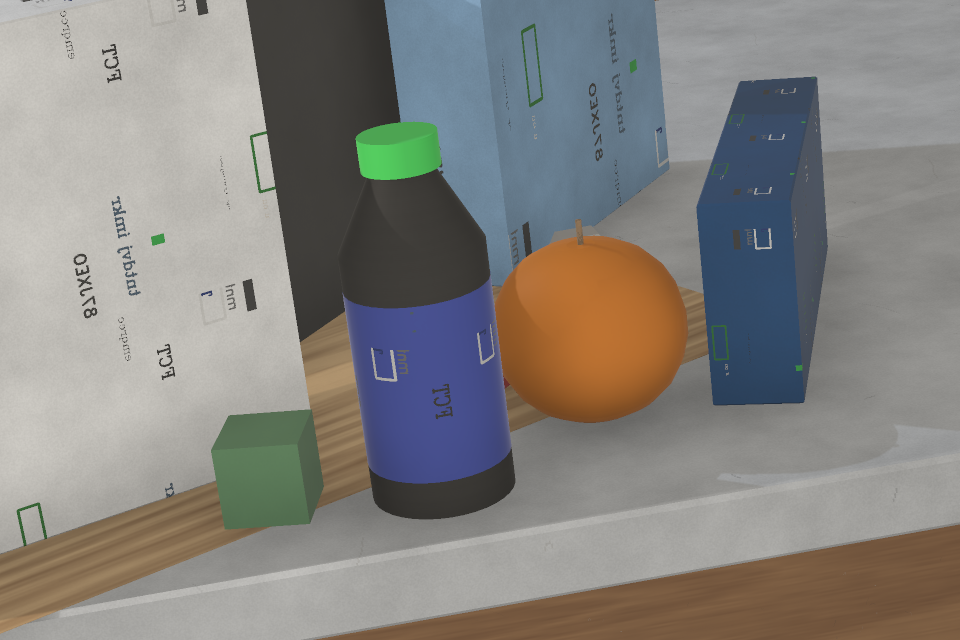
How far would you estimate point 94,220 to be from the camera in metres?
0.785

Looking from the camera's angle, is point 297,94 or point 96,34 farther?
point 297,94

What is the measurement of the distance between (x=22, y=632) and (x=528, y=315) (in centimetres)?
22.7

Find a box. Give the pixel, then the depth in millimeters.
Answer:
(764, 243), 823 millimeters

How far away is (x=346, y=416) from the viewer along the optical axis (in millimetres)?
888

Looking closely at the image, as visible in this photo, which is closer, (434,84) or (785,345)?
(785,345)

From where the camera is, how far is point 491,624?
175.4cm

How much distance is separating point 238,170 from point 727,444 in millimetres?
219

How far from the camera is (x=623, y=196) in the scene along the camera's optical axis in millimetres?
1121

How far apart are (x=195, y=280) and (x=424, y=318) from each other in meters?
0.109

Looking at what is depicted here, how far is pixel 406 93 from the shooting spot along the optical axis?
100.6cm

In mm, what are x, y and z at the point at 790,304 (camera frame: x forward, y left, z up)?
(830, -124, 6)

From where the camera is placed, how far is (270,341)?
83.7cm

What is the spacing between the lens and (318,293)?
992 millimetres

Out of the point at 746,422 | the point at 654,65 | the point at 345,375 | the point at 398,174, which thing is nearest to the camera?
the point at 398,174

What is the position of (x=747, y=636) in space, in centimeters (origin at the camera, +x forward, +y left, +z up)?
(179.6, -23.0, -27.3)

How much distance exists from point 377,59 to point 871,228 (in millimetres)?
259

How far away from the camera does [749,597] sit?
1783 mm
